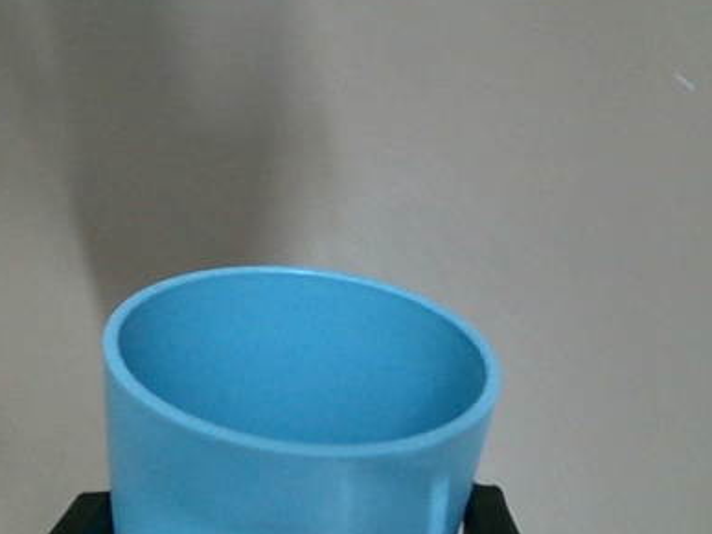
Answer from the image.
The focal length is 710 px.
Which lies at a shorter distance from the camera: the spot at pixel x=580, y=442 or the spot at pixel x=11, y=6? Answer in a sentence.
Pretty sure it's the spot at pixel x=11, y=6.
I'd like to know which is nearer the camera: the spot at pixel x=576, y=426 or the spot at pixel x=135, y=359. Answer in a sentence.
The spot at pixel x=135, y=359 is nearer the lens.
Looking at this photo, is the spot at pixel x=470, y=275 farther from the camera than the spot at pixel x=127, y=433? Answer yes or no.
yes
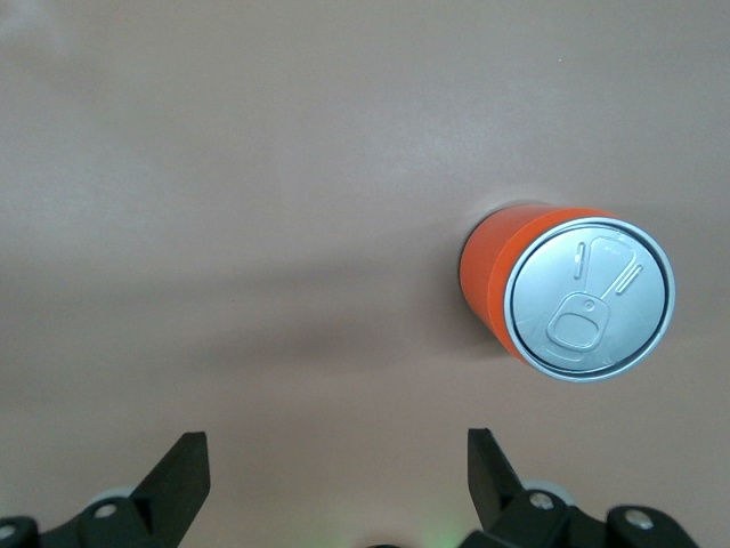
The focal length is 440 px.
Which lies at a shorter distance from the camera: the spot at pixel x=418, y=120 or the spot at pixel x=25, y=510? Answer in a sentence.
Pretty sure it's the spot at pixel x=418, y=120.
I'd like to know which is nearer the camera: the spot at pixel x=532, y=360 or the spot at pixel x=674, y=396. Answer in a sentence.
The spot at pixel x=532, y=360 is nearer the lens.
